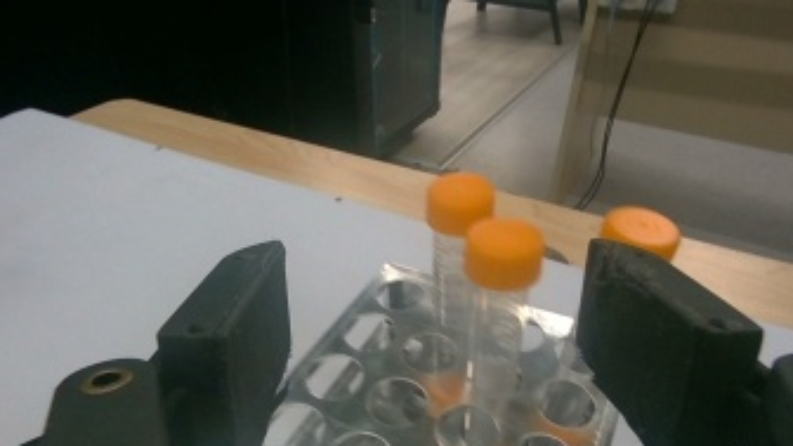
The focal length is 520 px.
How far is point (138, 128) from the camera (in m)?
0.55
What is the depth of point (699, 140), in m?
2.04
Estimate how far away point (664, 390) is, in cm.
7.9
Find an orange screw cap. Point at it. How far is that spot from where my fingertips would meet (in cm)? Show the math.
Where the fingertips would meet: at (438, 313), depth ≈ 11.2 cm
Orange screw cap: at (633, 225), depth ≈ 14.2 cm
Ahead = object depth − fingertip depth = 14.2 − 11.2 = 3.0 cm
Right of the fingertips ≈ 5.6 cm
Down from the fingertips ≈ -2.3 cm
Distance = √(ahead² + right² + down²) = √(3.0² + 5.6² + (-2.3)²) = 6.8 cm
